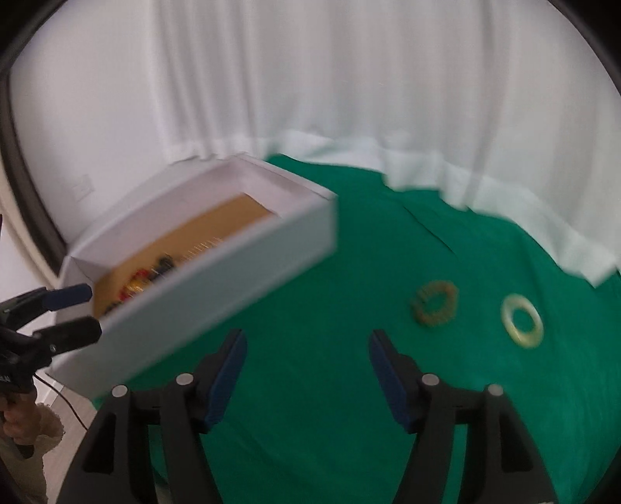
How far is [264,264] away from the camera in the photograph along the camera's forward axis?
0.297 m

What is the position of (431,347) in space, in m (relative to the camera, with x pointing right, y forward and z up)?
(0.146, 0.243, -0.095)

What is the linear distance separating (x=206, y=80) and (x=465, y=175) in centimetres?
82.5

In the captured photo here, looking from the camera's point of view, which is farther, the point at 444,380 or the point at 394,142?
the point at 394,142

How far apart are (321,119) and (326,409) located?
2.021 ft

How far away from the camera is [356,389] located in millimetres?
223

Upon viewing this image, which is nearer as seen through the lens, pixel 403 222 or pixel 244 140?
pixel 403 222

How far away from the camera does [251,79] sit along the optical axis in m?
0.485

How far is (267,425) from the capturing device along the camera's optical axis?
20.2 centimetres

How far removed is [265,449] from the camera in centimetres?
18.3

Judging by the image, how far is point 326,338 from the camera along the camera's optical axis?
0.271m

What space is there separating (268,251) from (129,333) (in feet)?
0.648

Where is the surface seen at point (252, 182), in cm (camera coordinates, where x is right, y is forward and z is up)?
(-11.5, 47.1, 17.7)

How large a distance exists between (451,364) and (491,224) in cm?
33.2

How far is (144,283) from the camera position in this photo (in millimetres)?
350

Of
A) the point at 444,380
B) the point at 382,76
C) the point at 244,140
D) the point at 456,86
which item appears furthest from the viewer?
the point at 244,140

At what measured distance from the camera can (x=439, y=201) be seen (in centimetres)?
44.5

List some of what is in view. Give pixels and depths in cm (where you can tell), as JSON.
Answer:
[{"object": "pale flat ring", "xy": [522, 319]}, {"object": "green cloth", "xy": [311, 310], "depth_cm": 30.2}, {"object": "brownish beaded bracelet", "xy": [435, 303]}, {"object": "white box", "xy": [217, 271], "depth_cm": 25.3}]
